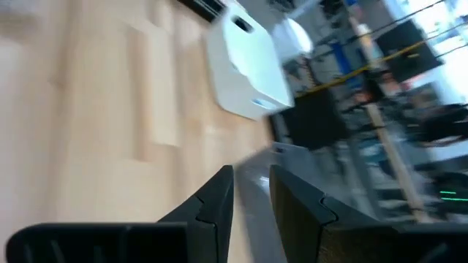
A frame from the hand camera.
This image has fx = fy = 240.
- In this image, is the white bin seen at 252,93 less than 150mm from the tips of the fingers?
- no
